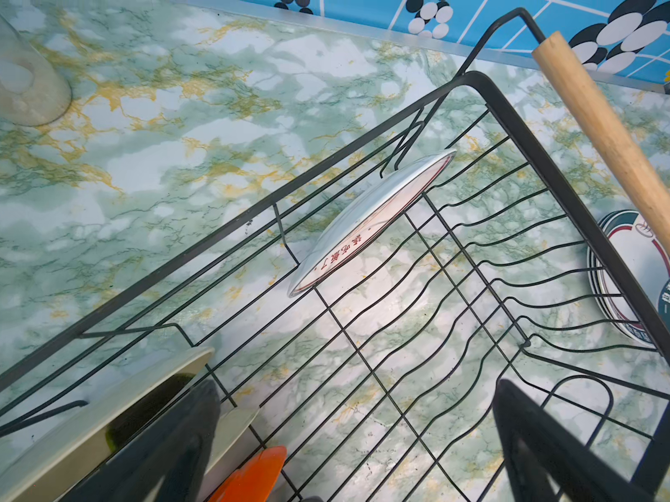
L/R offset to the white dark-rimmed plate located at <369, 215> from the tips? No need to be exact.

1 centimeter right

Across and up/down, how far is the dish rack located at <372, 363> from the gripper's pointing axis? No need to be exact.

Right: 2 centimeters and down: 17 centimeters

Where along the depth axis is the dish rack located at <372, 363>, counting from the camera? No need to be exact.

31 centimeters

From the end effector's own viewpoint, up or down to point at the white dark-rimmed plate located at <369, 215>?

Up

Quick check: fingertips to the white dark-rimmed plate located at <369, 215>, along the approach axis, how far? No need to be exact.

9 centimeters

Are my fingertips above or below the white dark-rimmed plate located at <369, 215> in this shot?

Below

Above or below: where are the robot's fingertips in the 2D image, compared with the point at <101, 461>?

Above

